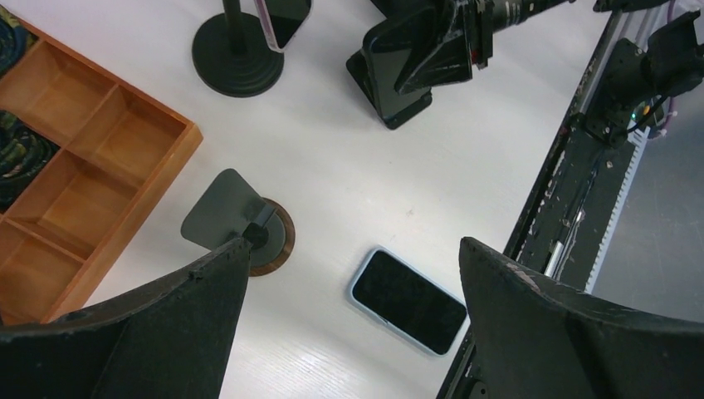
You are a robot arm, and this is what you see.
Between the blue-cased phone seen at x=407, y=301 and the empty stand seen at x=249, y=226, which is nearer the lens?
The empty stand is in front.

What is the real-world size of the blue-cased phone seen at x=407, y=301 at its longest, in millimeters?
I make the blue-cased phone seen at x=407, y=301 about 151 millimeters.

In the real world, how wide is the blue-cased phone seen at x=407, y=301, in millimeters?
Approximately 76 millimeters.

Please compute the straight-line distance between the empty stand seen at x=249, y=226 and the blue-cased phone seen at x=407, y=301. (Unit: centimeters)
Roughly 21.1 centimeters.

